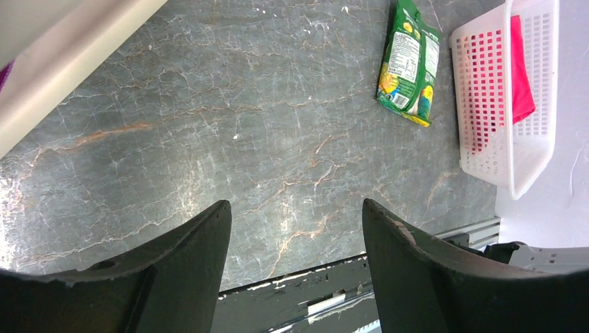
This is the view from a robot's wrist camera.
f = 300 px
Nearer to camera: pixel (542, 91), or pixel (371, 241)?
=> It looks like pixel (371, 241) is nearer.
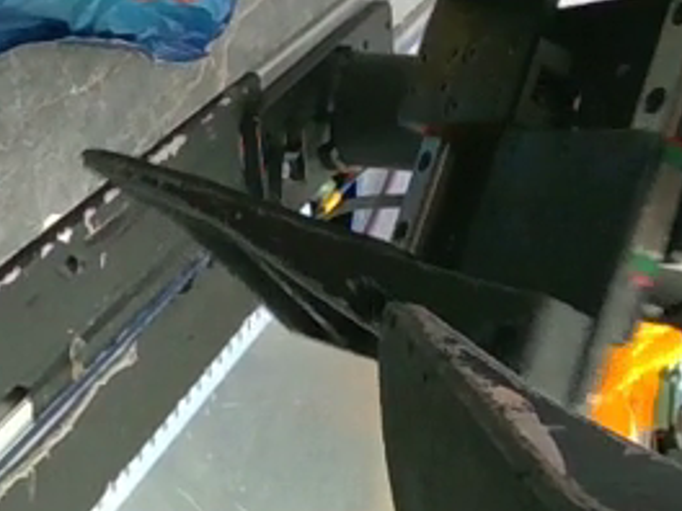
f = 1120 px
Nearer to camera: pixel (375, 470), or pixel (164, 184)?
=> It looks like pixel (164, 184) is nearer.
